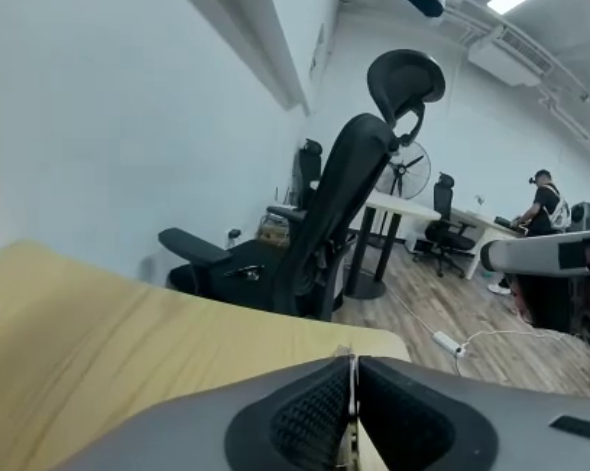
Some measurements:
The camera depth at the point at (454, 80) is 7.5ft.
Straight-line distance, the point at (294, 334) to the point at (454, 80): 12.9ft.
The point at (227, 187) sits 4.1ft from the camera.
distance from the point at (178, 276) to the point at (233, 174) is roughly 2.3ft
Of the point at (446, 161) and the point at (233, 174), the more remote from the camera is the point at (446, 161).
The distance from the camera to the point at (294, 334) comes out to 0.8ft.
